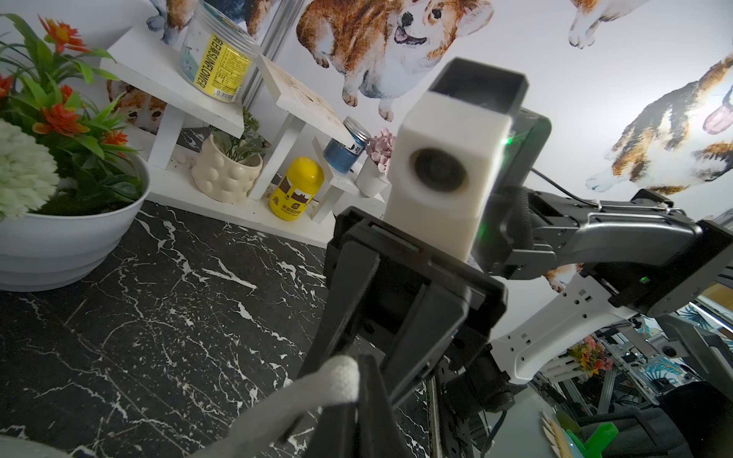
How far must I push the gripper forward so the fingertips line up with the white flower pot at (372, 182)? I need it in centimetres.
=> 41.9 cm
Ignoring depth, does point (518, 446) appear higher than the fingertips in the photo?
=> no
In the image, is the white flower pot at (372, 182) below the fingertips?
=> no
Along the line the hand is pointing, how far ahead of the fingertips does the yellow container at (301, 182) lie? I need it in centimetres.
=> 41.5 cm
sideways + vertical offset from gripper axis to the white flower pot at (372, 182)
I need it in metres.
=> 0.028 m right and 0.070 m down
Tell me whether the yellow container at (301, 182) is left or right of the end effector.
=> left
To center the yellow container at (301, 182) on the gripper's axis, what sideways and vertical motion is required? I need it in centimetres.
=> 11.0 cm left and 6.9 cm down
